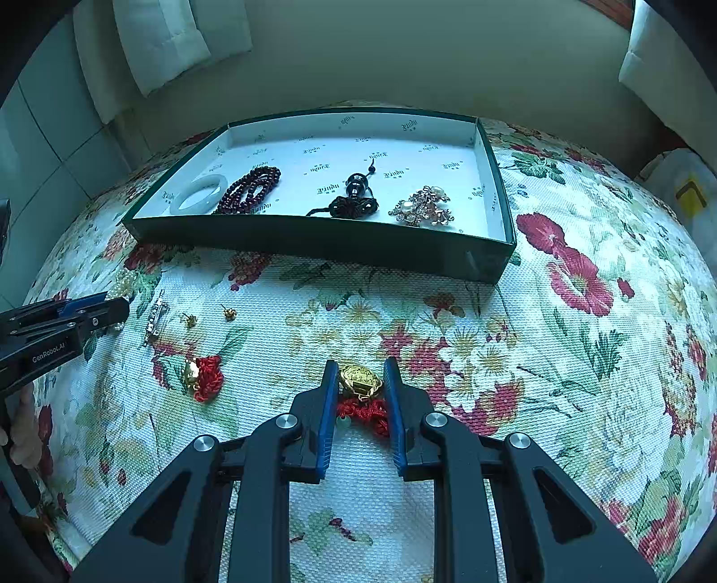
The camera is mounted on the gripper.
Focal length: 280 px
What is the true 3D distance from the spot at pixel x=372, y=451 to the spot at pixel x=367, y=320 in cm? A rough figure will do.
In the real scene, the spot at pixel x=372, y=451 and the spot at pixel x=367, y=320 are separated by 7 cm, point to point.
Can you tell how much farther the camera is from the spot at pixel x=132, y=317 than from the spot at pixel x=408, y=459 in cm? A rough figure will do.
The depth of the spot at pixel x=132, y=317 minus the depth of the spot at pixel x=408, y=459 comes out to 10 cm.
depth of the spot at pixel x=270, y=364
I need it in cm. A rough figure will do.
As far as I can tell, the spot at pixel x=270, y=364 is 14 cm from the camera.
How far off is the spot at pixel x=389, y=379 from whoever took this picture in cm? A rough figure will do.
The spot at pixel x=389, y=379 sits 10 cm from the camera.
